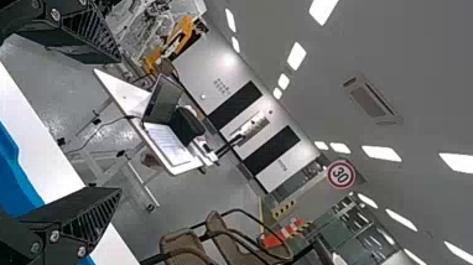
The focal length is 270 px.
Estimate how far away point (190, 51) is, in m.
8.143
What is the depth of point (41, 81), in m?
2.275
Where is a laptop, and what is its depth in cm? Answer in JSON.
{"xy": [167, 92], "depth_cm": 132.1}
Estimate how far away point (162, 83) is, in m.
1.240
